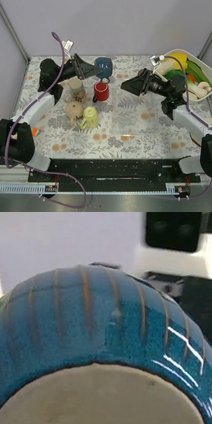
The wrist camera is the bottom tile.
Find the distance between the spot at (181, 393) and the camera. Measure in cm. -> 10.9
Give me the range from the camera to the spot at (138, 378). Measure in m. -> 0.105
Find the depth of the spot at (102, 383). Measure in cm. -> 10.5
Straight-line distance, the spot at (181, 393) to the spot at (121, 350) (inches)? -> 0.8
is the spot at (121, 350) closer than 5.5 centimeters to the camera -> no
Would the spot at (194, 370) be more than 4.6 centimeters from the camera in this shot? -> yes
